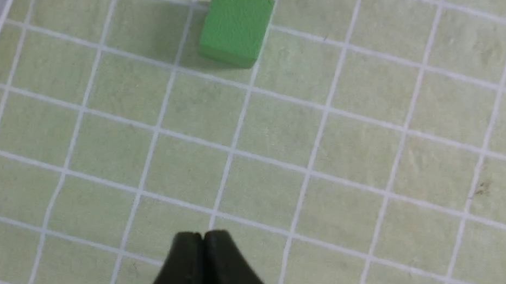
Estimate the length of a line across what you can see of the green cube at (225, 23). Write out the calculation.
Real size ≈ 3.5 cm
Edges: (204, 17), (264, 35)
Apparent size = sqrt((264 - 204)^2 + (35 - 17)^2) = 63 px
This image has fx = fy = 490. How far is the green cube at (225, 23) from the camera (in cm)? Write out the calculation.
Depth = focal length * real size / apparent size = 490 * 3.5 / 63 = 27.2 cm
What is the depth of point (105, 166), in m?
0.311
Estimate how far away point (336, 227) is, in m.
0.305
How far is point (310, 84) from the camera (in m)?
0.308
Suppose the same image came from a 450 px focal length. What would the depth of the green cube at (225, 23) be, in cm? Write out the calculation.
Depth = focal length * real size / apparent size = 450 * 3.5 / 63 = 25.0 cm
